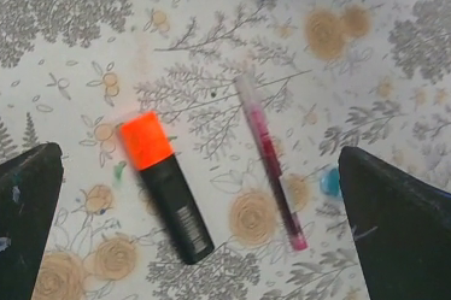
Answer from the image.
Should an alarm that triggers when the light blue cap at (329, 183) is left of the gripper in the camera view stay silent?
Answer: yes
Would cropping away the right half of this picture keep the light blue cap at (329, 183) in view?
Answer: no
